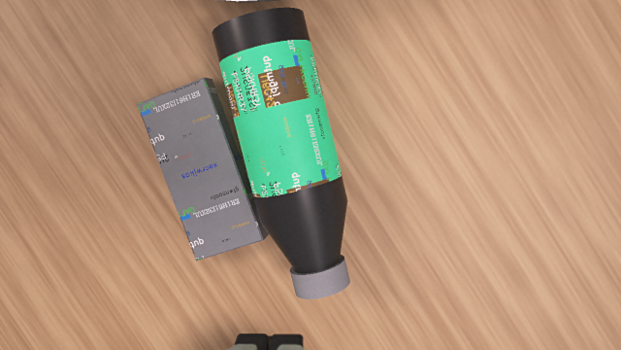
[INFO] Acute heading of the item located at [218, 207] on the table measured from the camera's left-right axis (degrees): 71
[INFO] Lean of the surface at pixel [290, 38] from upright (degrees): 44
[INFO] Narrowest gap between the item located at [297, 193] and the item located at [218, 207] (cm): 0.9
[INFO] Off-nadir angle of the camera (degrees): 12
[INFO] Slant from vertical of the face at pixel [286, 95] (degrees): 66
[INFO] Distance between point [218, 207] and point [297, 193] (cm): 6.3
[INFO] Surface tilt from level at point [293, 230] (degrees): 22
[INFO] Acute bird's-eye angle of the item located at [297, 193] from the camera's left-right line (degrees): 76
